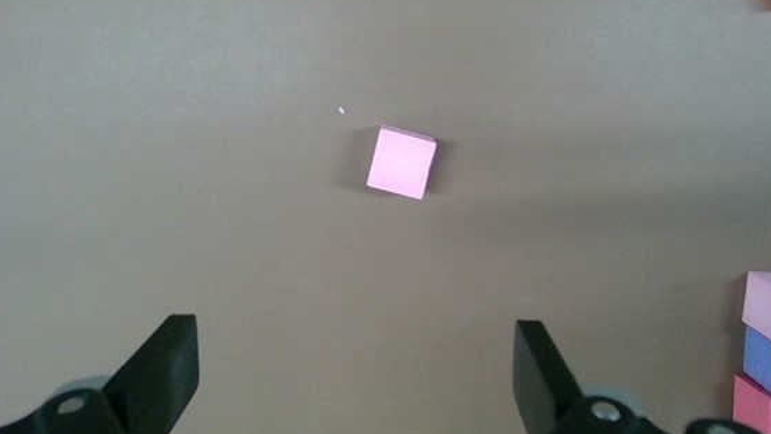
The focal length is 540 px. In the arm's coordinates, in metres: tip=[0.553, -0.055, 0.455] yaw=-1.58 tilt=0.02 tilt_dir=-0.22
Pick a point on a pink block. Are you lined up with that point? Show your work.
Pink block: at (402, 163)
Spot straight below the gripper: (379, 176)
Gap right in the image: about 0.023 m
Gap up in the image: about 0.014 m
Image right, in the arm's axes = (cos(yaw), sin(yaw)) = (cos(-1.58), sin(-1.58)) = (-0.009, -1.000)
Image up, in the arm's axes = (-sin(yaw), cos(yaw)) = (1.000, -0.009)
Move = gap right * image right + gap up * image up = 0.023 * (-0.009, -1.000) + 0.014 * (1.000, -0.009) = (0.014, -0.023) m
Target = tip + move = (0.553, -0.055) + (0.014, -0.023) = (0.567, -0.078) m
Length of the move = sqrt(0.014^2 + (-0.023)^2) = 0.027 m
Lined up (within 0.02 m)? 0.027 >= 0.02, so no
